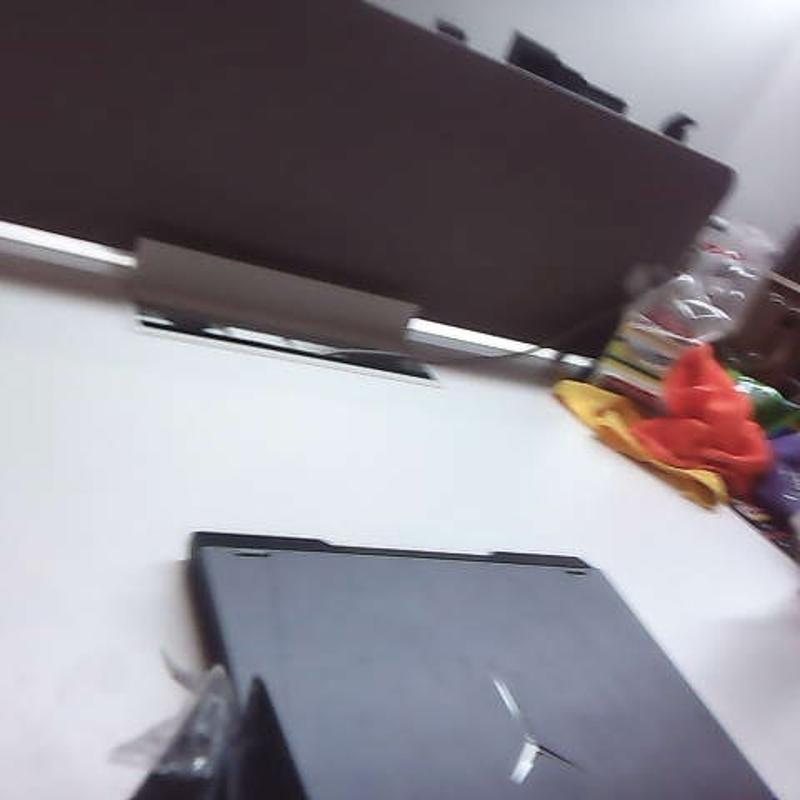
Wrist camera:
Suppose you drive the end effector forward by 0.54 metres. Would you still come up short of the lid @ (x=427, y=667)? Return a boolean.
False
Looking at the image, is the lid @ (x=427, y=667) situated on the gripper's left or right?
right
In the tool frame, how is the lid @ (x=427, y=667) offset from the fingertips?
Right by 0.082 metres, down by 0.296 metres, forward by 0.271 metres
